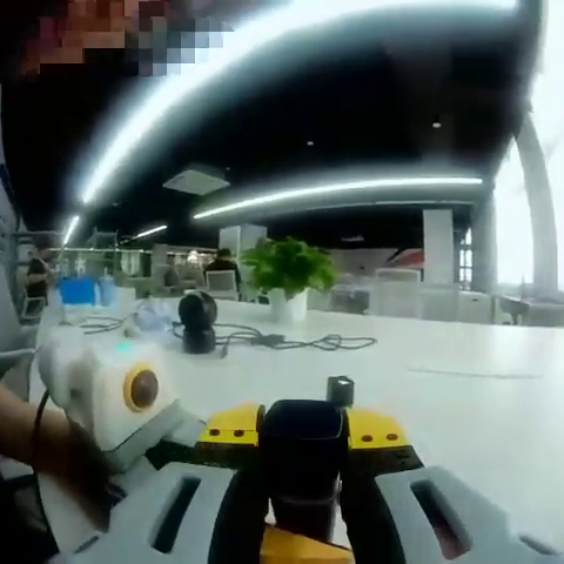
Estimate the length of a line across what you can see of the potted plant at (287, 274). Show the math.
Real size ≈ 26.2 cm
Edges: (263, 293), (321, 250)
Apparent size = sqrt((321 - 263)^2 + (293 - 250)^2) = 72 px
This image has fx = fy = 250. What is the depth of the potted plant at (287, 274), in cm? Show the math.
Distance from the camera = focal length * real size / apparent size = 250 * 26.2 / 72 = 91.0 cm
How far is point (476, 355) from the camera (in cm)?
53.0
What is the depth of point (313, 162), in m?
3.52
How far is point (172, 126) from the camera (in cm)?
223.2
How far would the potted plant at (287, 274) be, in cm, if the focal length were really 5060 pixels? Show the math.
Distance from the camera = focal length * real size / apparent size = 5060 * 26.2 / 72 = 1841.3 cm
